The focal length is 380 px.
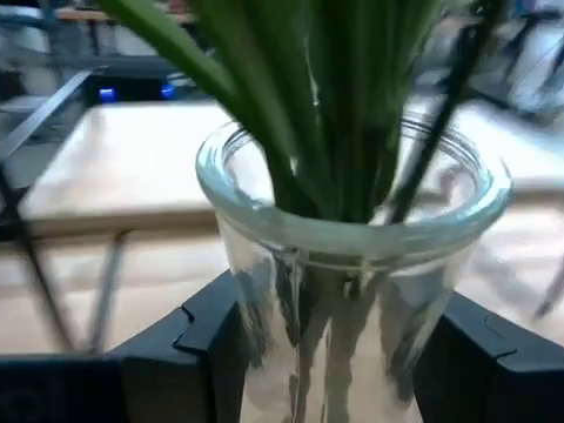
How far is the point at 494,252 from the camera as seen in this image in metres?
0.43

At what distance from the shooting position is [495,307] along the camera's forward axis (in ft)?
1.18

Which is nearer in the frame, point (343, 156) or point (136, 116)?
point (343, 156)

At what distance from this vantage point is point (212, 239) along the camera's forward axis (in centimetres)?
43.5

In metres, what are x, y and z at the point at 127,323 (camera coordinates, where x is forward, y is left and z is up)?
(0.328, 0.132, -0.096)

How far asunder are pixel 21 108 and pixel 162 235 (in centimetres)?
325.6

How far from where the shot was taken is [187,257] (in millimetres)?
406

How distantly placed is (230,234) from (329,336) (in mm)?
25

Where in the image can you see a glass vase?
(343, 293)

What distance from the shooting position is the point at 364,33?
54 millimetres

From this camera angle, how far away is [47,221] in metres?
0.20

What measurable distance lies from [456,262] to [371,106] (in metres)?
0.03

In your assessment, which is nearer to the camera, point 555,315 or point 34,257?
point 34,257

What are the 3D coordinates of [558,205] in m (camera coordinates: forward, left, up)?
(0.538, -0.403, 0.009)

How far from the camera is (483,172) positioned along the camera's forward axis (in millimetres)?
70

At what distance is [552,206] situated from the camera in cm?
53.4

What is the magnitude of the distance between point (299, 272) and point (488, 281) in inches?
15.65
